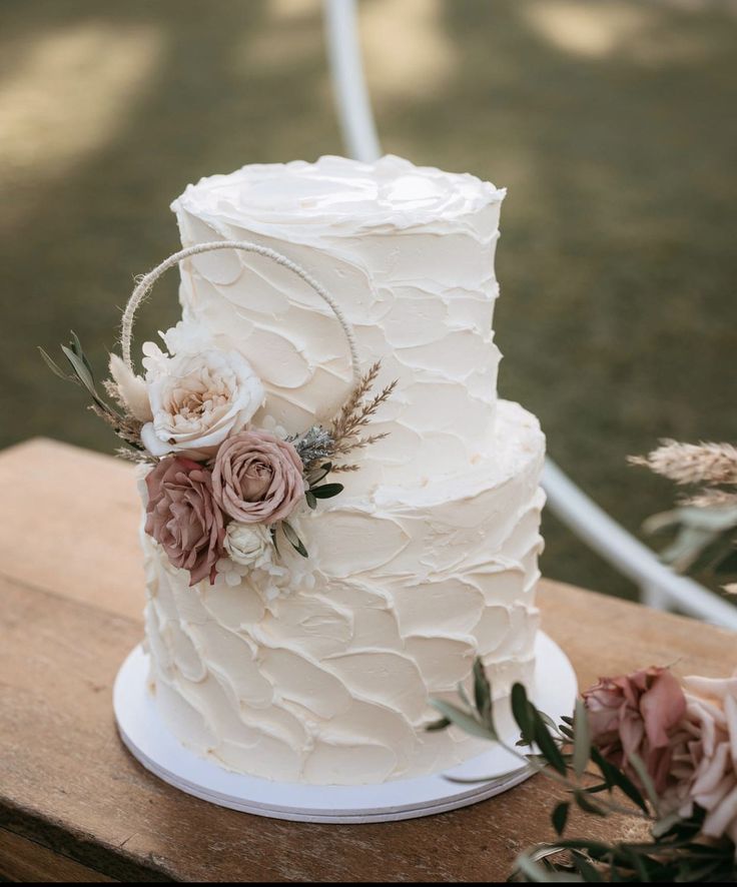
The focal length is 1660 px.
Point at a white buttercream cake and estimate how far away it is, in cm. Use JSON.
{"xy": [393, 512], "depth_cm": 84.0}
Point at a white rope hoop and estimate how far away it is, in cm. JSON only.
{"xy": [242, 246], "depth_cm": 80.4}
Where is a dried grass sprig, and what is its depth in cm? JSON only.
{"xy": [358, 414], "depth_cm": 83.4}
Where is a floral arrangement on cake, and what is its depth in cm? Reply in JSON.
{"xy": [220, 453], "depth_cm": 79.7}
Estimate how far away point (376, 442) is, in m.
0.854
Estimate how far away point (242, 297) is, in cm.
83.7
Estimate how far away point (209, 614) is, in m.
0.863
